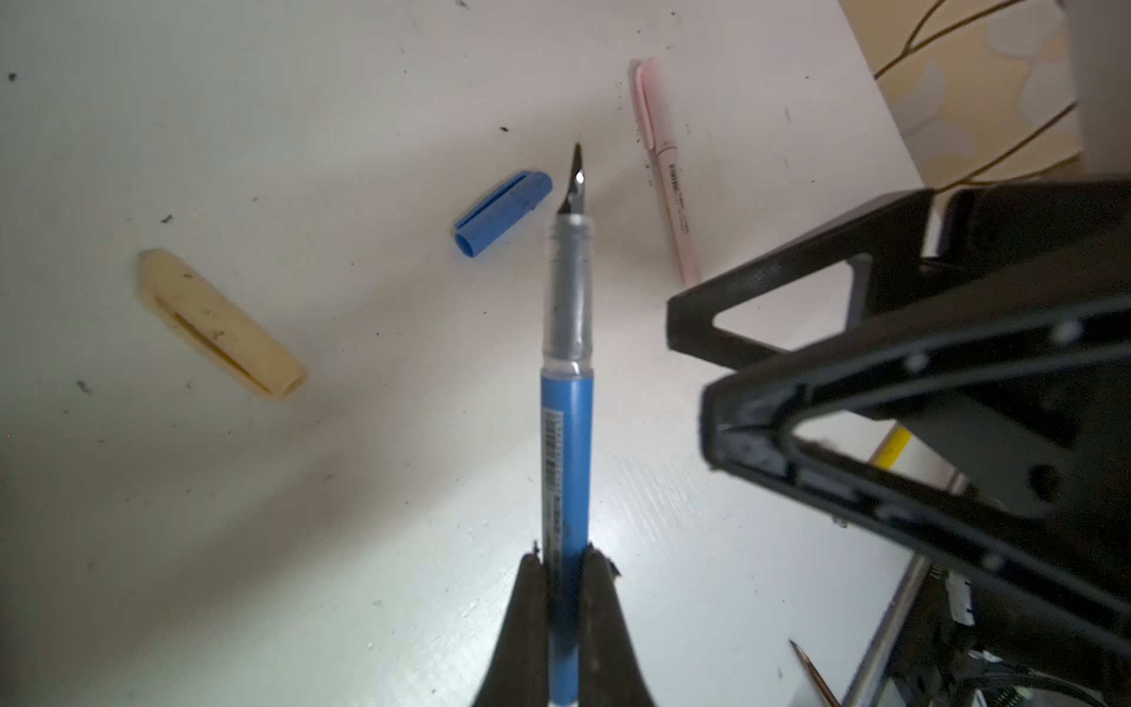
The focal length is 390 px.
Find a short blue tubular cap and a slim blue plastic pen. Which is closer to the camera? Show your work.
Short blue tubular cap: pixel (501, 211), depth ≈ 18.6 cm
Slim blue plastic pen: pixel (566, 452), depth ≈ 8.4 cm
Depths: 8.4 < 18.6
Answer: slim blue plastic pen
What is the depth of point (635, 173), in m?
0.240
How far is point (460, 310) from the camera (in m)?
0.180
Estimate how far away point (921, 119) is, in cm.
43.2
